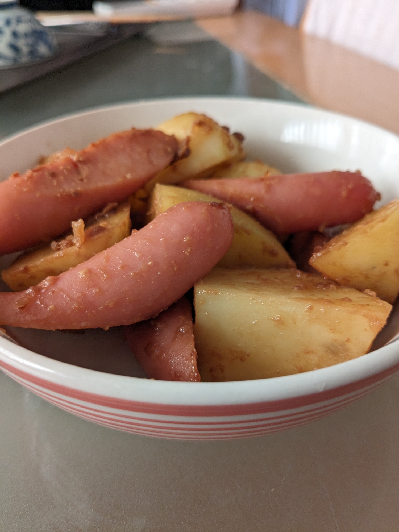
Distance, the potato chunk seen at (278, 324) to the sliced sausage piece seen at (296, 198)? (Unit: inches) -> 1.7 inches
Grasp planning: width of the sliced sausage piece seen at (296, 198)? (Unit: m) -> 0.016 meters
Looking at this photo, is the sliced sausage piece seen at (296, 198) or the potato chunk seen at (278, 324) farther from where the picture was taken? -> the sliced sausage piece
